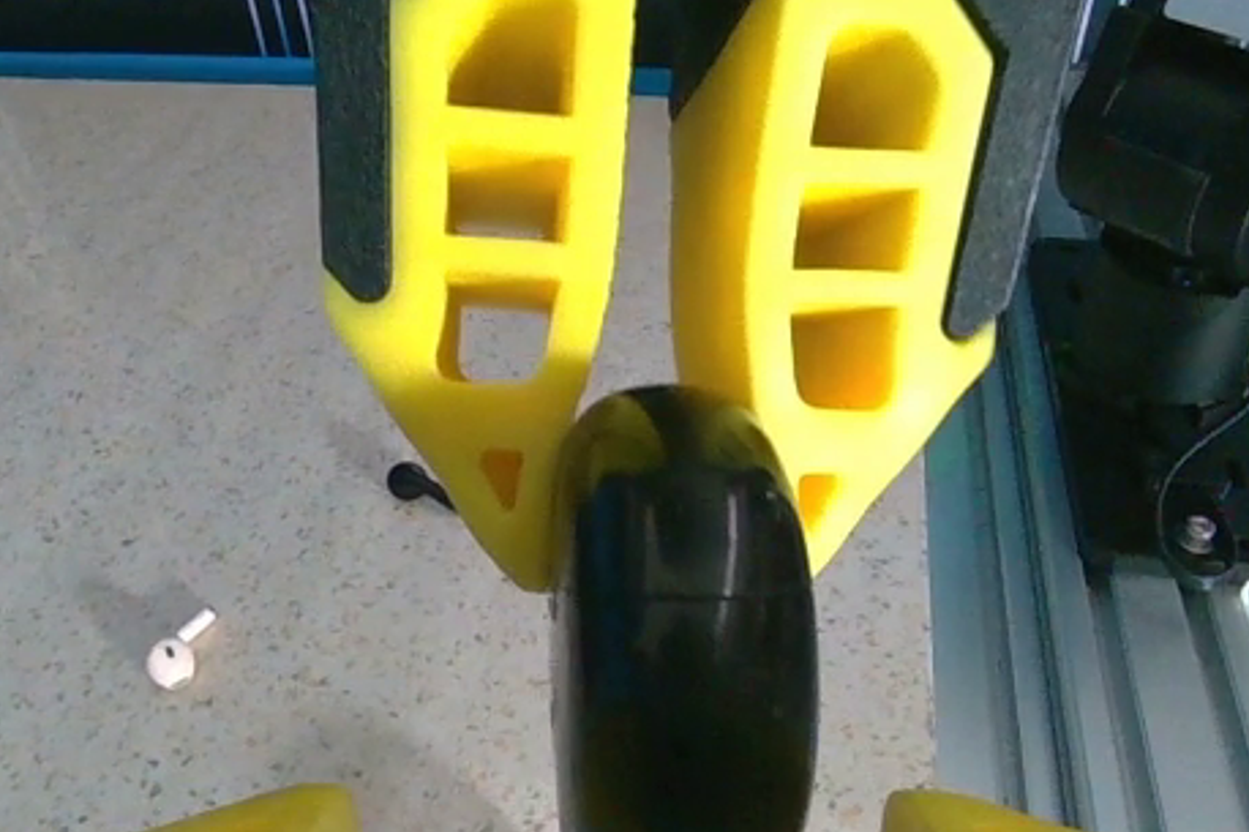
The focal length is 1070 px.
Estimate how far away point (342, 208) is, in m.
0.090
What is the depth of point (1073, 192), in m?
0.359
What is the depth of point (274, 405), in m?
0.447
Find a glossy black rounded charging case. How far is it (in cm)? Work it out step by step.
Position in the image: (685, 593)
Edge pixels: (554, 661), (814, 661)
Size in pixels = 814 − 554 = 260 px
Real size ≈ 2.0 cm
Depth = focal length × real size / size in pixels = 1070 × 2.0 / 260 = 8.2 cm
